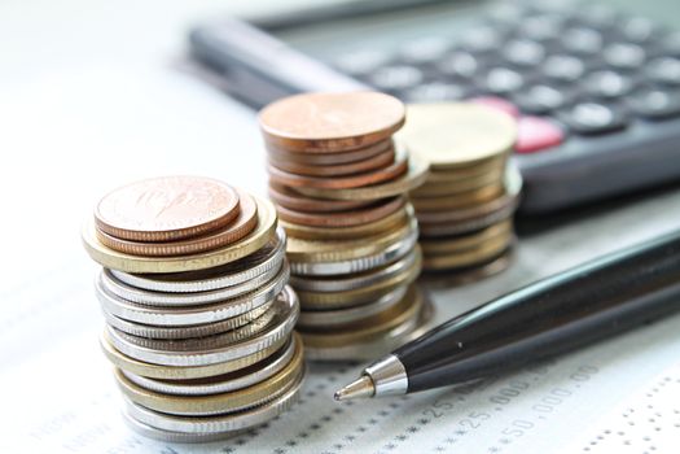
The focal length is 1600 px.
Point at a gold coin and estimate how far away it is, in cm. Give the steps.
Position in the image: (184, 261)
Edge pixels: (92, 258), (273, 234)
Span in pixels = √((273 − 92)² + (258 − 234)²) = 183 px
True span ≈ 2.1 cm
Distance from the camera = focal length × true span / span in pixels = 1600 × 2.1 / 183 = 18.4 cm
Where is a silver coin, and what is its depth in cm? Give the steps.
Position in the image: (192, 311)
Edge pixels: (104, 309), (280, 291)
Span in pixels = √((280 − 104)² + (309 − 291)²) = 177 px
True span ≈ 2.0 cm
Distance from the camera = focal length × true span / span in pixels = 1600 × 2.0 / 177 = 18.1 cm
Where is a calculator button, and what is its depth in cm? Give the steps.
Position in the image: (592, 118)
Edge pixels: (558, 117), (624, 119)
Span in pixels = √((624 − 558)² + (119 − 117)²) = 66 px
True span ≈ 1.0 cm
Distance from the camera = focal length × true span / span in pixels = 1600 × 1.0 / 66 = 24.2 cm
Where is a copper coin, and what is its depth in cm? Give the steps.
Position in the image: (193, 243)
Edge pixels: (105, 245), (257, 221)
Span in pixels = √((257 − 105)² + (245 − 221)²) = 154 px
True span ≈ 1.8 cm
Distance from the camera = focal length × true span / span in pixels = 1600 × 1.8 / 154 = 18.7 cm
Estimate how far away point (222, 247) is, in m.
0.18
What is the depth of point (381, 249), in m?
0.20
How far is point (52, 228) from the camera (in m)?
0.25
